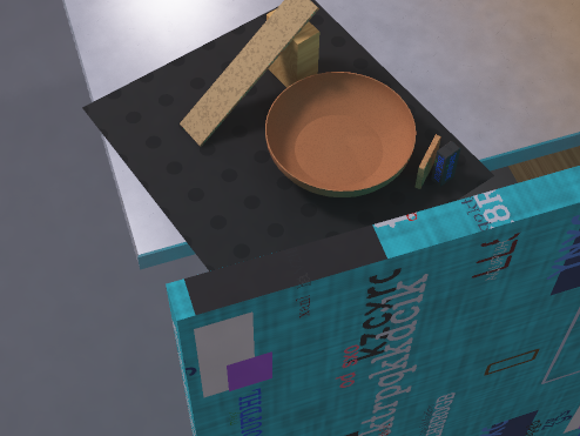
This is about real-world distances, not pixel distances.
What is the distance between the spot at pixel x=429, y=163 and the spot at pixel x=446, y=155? Roughly 3.2 centimetres.
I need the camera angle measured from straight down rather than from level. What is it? Roughly 33 deg.
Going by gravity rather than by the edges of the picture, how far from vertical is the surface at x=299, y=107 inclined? Roughly 52 deg.
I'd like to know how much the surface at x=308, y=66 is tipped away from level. Roughly 90 deg.
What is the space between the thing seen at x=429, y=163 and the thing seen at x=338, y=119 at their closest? Roughly 1.3 centimetres.
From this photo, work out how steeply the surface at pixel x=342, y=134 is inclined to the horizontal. Roughly 0 deg.
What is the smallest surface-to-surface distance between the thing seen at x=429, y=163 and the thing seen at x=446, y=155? Roughly 0.5 centimetres.
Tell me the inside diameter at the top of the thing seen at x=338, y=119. Roughly 16.6 centimetres.
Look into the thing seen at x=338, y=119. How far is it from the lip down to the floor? Roughly 3.8 centimetres.
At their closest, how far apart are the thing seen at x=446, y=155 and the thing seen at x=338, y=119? Roughly 2.6 centimetres.
